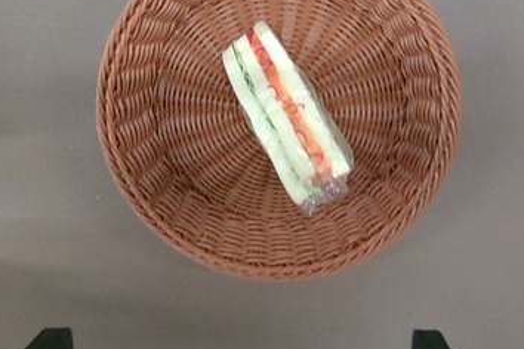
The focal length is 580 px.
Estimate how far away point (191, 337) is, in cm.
58.9
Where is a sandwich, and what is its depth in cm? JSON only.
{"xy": [301, 138], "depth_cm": 41.4}
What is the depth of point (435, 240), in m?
0.56
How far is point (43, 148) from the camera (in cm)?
52.7
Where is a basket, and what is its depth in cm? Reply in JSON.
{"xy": [360, 28], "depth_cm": 48.1}
